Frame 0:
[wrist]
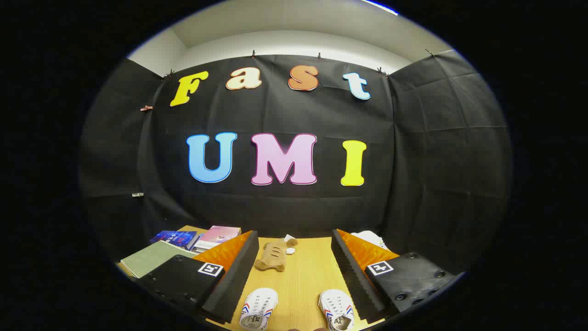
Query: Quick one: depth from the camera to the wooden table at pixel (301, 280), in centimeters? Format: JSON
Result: {"answer_cm": 39.3}
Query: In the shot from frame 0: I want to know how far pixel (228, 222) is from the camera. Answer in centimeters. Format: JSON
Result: {"answer_cm": 79.1}
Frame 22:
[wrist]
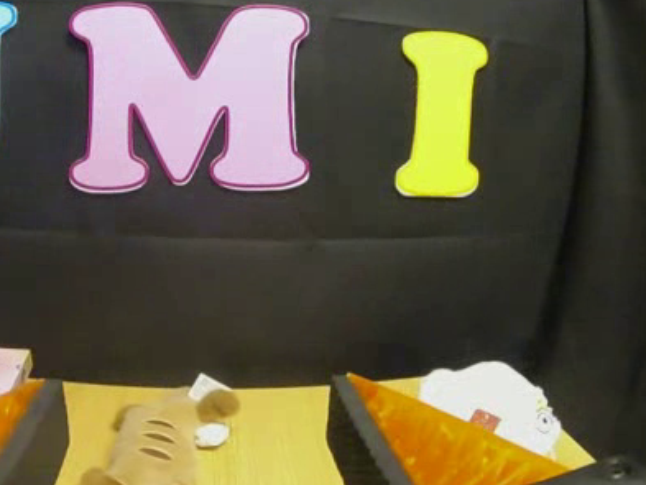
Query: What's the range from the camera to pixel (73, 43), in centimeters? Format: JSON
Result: {"answer_cm": 65.5}
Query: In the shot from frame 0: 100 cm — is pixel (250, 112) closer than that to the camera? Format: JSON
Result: {"answer": true}
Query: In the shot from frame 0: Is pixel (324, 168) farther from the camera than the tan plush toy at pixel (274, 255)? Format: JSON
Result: {"answer": true}
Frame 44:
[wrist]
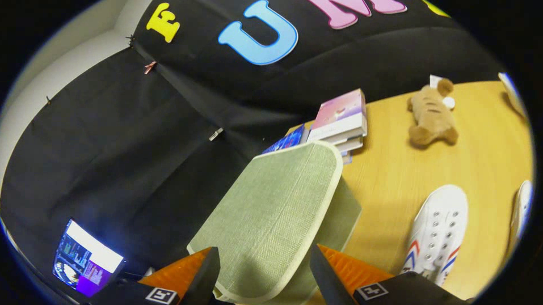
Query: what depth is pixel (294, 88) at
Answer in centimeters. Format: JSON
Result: {"answer_cm": 78.5}
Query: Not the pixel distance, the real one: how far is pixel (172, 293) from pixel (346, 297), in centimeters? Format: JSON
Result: {"answer_cm": 8.7}
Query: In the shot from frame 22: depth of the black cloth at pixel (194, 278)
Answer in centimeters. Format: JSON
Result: {"answer_cm": 80.3}
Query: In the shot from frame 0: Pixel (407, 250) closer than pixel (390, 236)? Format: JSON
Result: {"answer": true}
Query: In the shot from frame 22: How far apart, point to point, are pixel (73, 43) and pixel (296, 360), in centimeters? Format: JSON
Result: {"answer_cm": 67.2}
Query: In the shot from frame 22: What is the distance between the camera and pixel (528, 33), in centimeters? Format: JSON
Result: {"answer_cm": 86.1}
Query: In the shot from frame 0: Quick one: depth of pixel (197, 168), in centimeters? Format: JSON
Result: {"answer_cm": 74.3}
